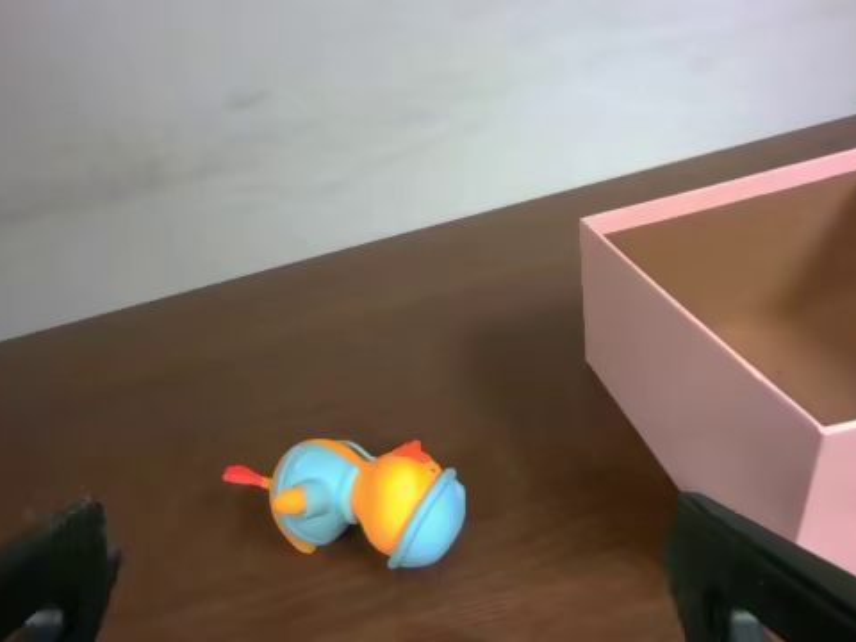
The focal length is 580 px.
1. How far do I shift left or right to line up with the blue-orange duck toy?
(a) 1.0in to the right (b) 1.0in to the left
(b) 1.0in to the left
2. How far ahead of your fingertips is the blue-orange duck toy, counting only the way the gripper faces?
(a) 3.9in (b) 5.6in (c) 8.1in (d) 11.8in
(b) 5.6in
